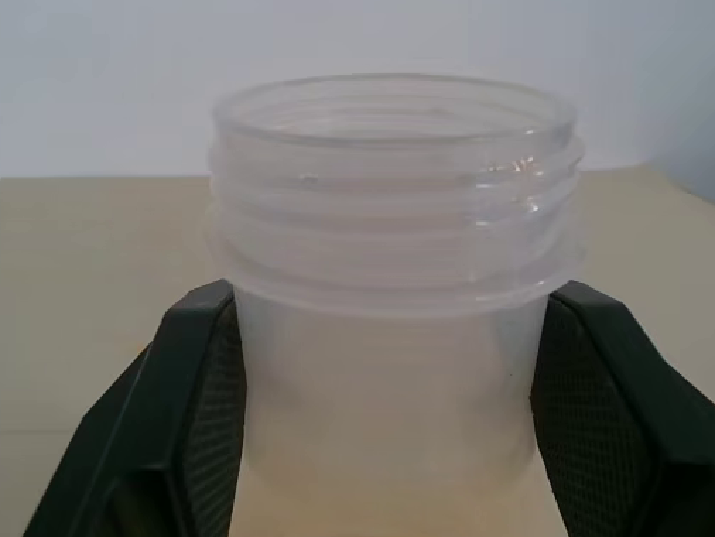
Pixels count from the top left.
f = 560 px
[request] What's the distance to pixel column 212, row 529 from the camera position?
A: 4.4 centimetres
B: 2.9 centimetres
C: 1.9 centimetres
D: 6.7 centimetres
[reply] D: 6.7 centimetres
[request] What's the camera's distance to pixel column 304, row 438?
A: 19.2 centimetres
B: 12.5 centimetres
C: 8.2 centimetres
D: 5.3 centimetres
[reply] C: 8.2 centimetres
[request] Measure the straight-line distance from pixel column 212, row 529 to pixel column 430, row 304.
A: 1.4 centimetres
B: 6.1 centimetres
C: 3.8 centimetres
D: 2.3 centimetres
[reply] C: 3.8 centimetres
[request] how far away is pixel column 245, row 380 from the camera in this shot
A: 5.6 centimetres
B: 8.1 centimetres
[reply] B: 8.1 centimetres
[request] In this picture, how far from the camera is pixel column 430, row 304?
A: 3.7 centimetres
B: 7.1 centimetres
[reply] B: 7.1 centimetres
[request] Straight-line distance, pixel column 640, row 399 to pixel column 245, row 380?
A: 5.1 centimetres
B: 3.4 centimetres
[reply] A: 5.1 centimetres
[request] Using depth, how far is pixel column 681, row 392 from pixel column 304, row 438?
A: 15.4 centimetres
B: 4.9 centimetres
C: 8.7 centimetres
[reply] B: 4.9 centimetres
